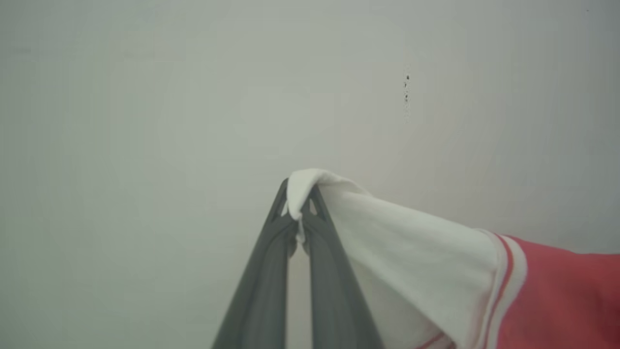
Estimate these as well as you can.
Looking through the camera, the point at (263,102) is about 38 cm away.
